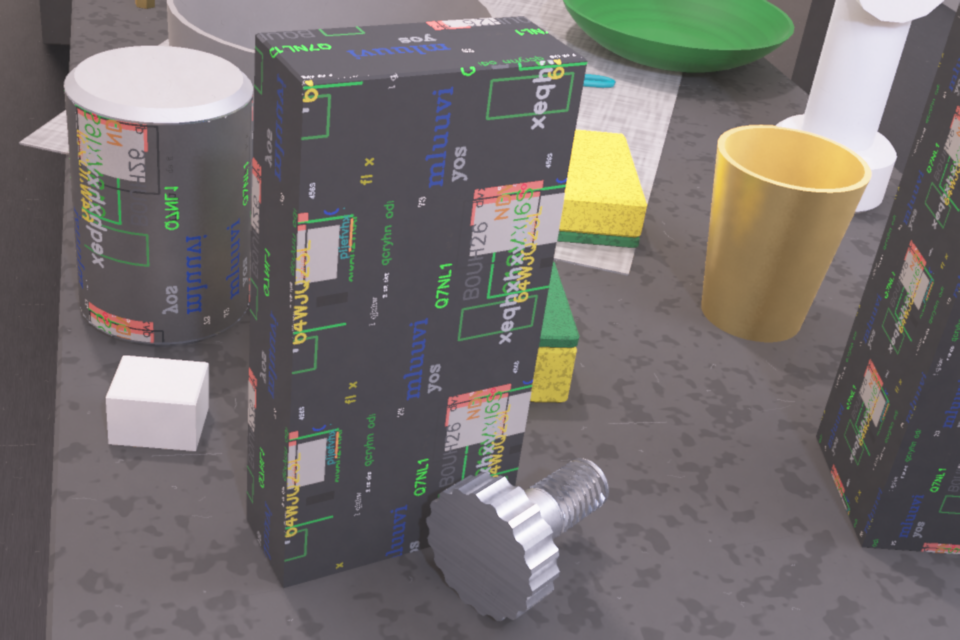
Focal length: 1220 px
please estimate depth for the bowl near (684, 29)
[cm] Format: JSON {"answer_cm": 95.5}
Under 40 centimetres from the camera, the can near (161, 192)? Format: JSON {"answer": false}
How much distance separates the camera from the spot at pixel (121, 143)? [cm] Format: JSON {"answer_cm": 47.1}
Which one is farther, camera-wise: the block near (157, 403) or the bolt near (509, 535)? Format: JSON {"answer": "block"}
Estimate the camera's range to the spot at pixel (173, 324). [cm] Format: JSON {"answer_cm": 51.6}
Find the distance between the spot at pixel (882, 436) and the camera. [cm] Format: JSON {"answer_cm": 45.6}
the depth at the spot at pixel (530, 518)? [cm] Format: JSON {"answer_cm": 39.3}
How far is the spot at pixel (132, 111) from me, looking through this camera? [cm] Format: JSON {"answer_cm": 46.6}
